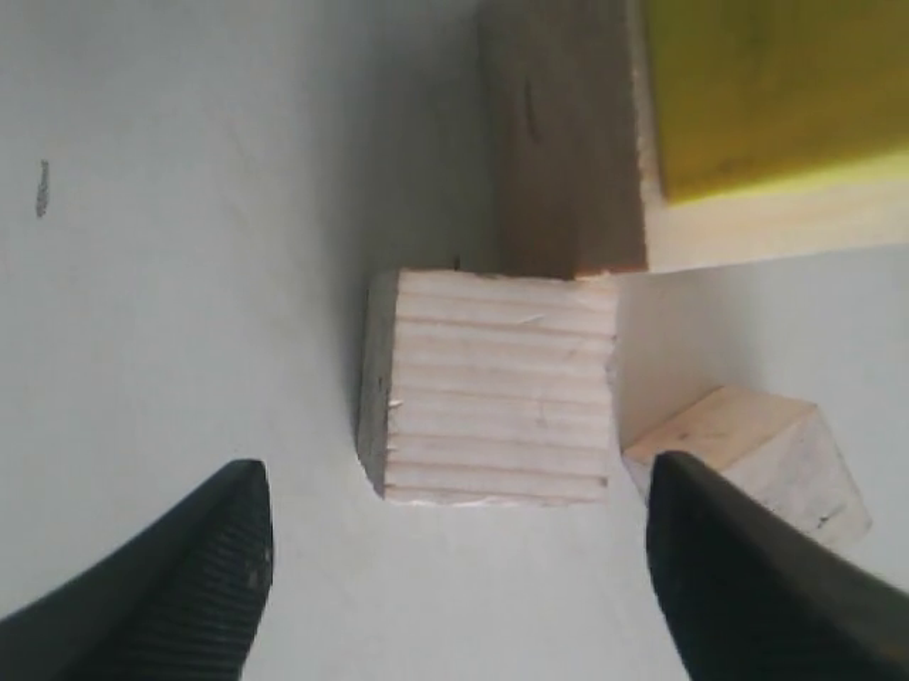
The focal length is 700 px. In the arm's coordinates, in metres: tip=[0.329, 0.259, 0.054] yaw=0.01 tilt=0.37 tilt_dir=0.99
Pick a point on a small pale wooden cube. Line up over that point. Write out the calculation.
Small pale wooden cube: at (487, 396)
Spot straight below the gripper: (430, 467)
Gap right in the picture ≈ 0.013 m
Gap up in the picture ≈ 0.015 m
Picture right, in the arm's axes = (cos(yaw), sin(yaw)) = (cos(0.01), sin(0.01)) = (1.000, 0.010)
Picture up, in the arm's axes = (-sin(yaw), cos(yaw)) = (-0.010, 1.000)
Move = gap right × picture right + gap up × picture up = 0.013 × (1.000, 0.010) + 0.015 × (-0.010, 1.000) = (0.013, 0.015) m
Target = tip + move = (0.329, 0.259) + (0.013, 0.015) = (0.342, 0.274) m
Distance to move = √(0.013² + 0.015²) = 0.01985 m
Already lined up (within 0.02 m)? 0.01985 < 0.02, so yes
